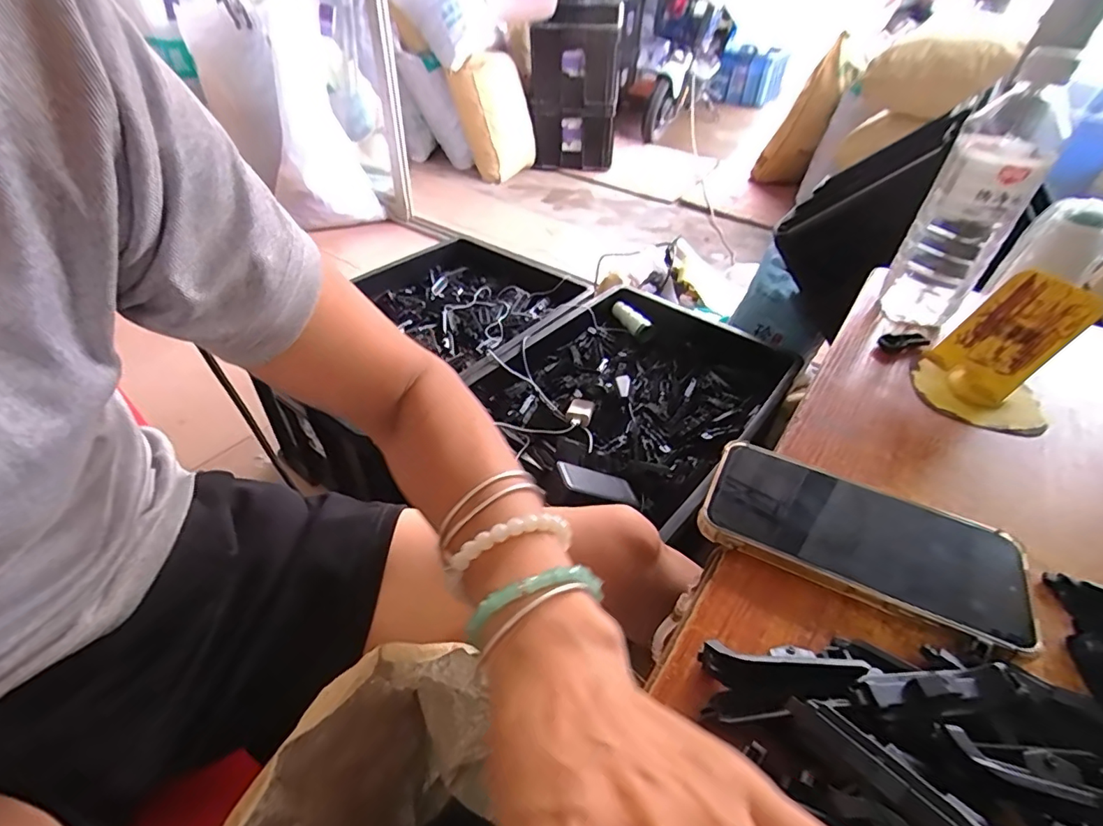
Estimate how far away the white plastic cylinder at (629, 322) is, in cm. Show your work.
Opposite edges: (611, 308), (647, 337)
Real size parallel to the image plane ≈ 9.4 cm
Size in the image = √((647 - 611)² + (337 - 308)²) = 46 px
Focal length ≈ 520 px
Depth = focal length · real size / size in the image = 520 · 9.4 / 46 = 106.3 cm
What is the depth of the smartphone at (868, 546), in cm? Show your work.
Opposite edges: (708, 490), (1031, 600)
Real size parallel to the image plane ≈ 20.0 cm
Size in the image = √((1031 - 708)² + (600 - 490)²) = 341 px
Depth = focal length · real size / size in the image = 520 · 20.0 / 341 = 30.5 cm
